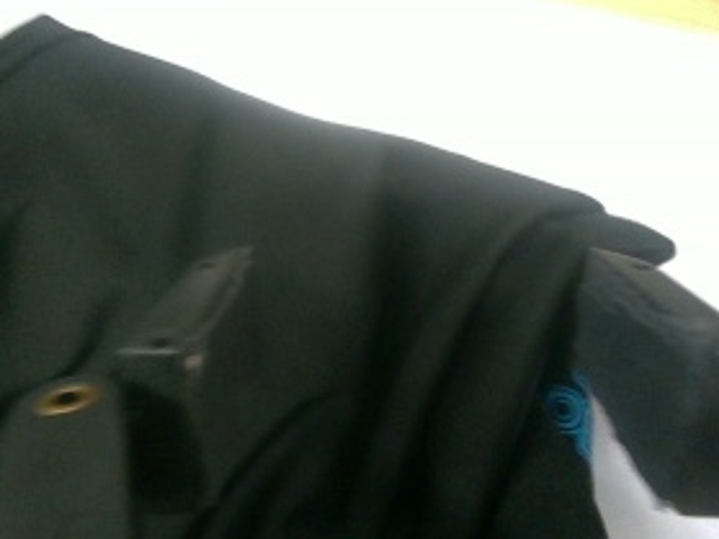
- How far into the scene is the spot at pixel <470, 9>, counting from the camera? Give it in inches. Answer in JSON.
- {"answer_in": 8.9}
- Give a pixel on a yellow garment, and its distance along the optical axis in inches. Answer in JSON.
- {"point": null, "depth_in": null}
